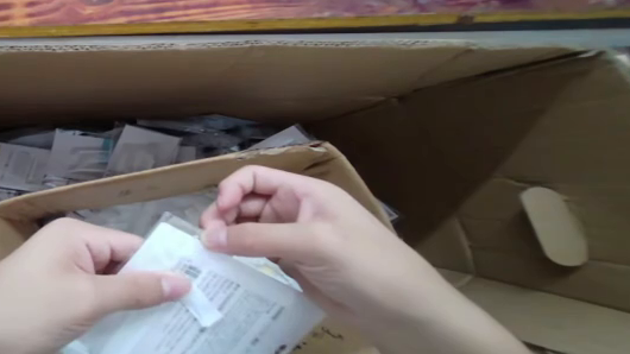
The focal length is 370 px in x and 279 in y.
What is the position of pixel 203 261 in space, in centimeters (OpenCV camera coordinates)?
(-5.4, 5.9, 19.5)

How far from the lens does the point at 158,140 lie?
49.6 centimetres

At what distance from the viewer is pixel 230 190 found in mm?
206

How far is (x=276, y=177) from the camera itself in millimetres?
218

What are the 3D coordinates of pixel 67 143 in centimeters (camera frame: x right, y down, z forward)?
(-33.5, -5.7, 45.7)

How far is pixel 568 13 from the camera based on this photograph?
457 mm

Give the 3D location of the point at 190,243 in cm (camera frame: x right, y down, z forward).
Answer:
(-6.0, 4.7, 19.2)

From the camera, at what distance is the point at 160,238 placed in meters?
0.183

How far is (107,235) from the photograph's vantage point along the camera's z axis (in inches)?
6.51

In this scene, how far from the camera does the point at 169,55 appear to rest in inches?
9.35

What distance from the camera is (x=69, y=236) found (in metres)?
0.150

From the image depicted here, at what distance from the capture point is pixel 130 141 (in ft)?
1.554
